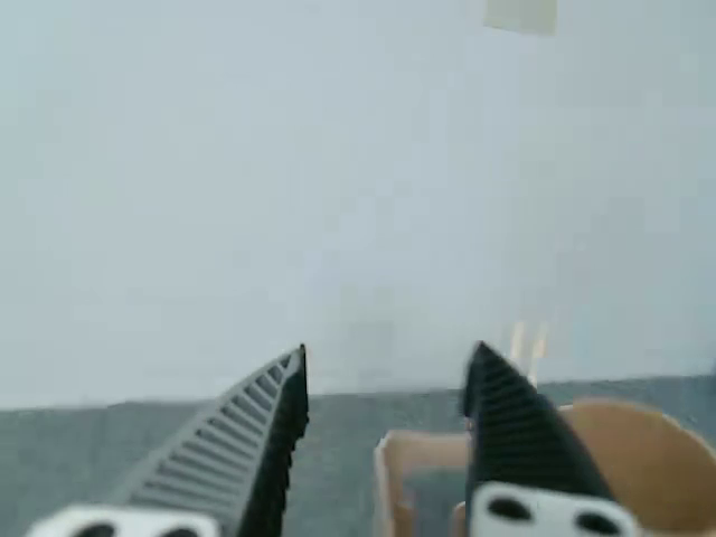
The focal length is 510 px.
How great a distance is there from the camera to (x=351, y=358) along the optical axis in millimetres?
494

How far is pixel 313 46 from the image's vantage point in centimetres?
36.6

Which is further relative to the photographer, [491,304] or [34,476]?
[491,304]

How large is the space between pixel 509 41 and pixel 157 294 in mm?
347

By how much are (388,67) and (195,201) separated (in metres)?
0.182

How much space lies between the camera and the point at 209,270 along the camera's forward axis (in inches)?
17.13

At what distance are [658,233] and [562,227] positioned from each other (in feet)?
0.333

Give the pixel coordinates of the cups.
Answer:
(643, 460)

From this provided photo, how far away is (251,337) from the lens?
46.3 centimetres

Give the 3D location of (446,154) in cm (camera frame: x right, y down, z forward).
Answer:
(8.1, -9.0, 42.1)

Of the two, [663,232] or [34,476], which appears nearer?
[34,476]

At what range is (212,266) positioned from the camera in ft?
1.424

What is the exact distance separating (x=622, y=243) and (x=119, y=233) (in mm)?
454

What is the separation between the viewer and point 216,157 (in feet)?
1.286

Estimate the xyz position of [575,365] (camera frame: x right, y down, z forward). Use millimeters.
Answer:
(247, 110, 555)

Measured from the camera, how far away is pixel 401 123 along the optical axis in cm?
40.4

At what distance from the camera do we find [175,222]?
0.411 m

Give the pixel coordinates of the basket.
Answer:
(421,463)
